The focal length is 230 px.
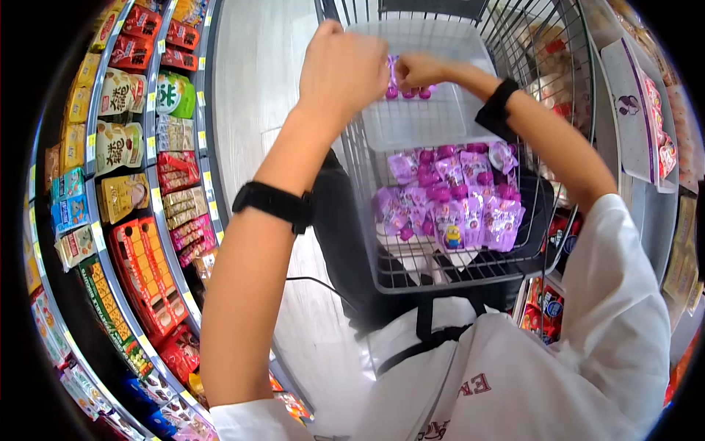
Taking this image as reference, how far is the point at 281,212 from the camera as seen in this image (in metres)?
0.15

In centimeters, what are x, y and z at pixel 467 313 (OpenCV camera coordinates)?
(21.2, 17.8, 43.6)

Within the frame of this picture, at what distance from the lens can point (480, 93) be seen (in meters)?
0.26

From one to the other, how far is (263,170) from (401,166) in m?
0.39

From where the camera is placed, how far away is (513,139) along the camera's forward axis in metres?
0.27

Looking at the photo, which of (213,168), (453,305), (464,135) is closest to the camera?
(453,305)

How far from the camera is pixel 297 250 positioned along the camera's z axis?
107.3 centimetres

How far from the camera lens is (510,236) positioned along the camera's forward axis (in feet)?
1.24

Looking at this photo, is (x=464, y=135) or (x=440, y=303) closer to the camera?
(x=440, y=303)

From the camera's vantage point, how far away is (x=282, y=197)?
0.15 m

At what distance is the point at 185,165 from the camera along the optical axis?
0.70m

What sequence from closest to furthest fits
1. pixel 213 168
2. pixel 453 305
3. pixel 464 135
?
pixel 453 305, pixel 464 135, pixel 213 168

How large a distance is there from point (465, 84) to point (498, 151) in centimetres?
19.2

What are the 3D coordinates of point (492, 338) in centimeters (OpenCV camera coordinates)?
(16.0, 13.9, 23.8)

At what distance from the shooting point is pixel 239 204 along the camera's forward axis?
0.15m

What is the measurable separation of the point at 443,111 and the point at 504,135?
29.7 cm

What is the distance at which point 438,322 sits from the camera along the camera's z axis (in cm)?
41.2

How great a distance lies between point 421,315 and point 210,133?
121.4cm

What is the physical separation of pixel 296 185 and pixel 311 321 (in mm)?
1268

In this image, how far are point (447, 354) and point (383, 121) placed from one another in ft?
1.71

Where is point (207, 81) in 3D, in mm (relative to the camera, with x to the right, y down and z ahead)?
(-838, -775, 752)
